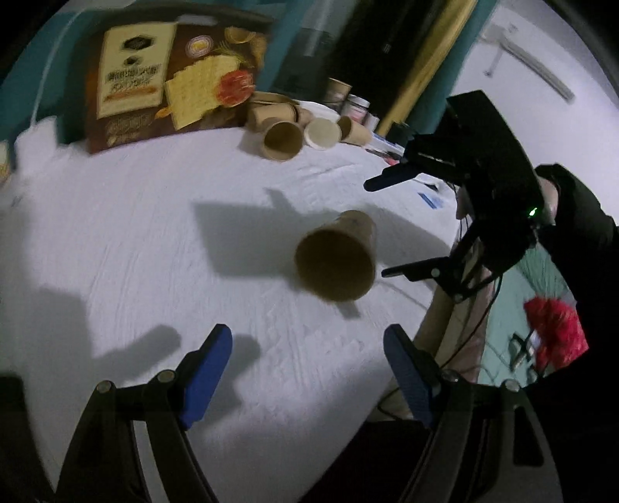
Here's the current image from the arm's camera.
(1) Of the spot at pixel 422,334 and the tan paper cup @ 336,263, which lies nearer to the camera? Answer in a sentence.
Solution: The tan paper cup @ 336,263 is closest.
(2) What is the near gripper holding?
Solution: The near gripper is not holding anything; its jaws are open and empty.
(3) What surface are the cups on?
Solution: A table with a white covering
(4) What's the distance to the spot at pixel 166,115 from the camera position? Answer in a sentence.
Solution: I'd say 11.7 inches.
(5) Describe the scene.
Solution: A wide-angle view shows a white-covered table with a paper cup lying on its side in the middle and more cups grouped farther back near a printed snack box. Open gripper jaws frame the bottom of the view, and a second black gripper reaches in from the right, held by someone in a dark sleeve. A yellow and teal curtain hangs in the background, and something bright red is at the lower right.
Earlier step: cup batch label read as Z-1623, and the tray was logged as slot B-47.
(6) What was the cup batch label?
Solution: Z-1623
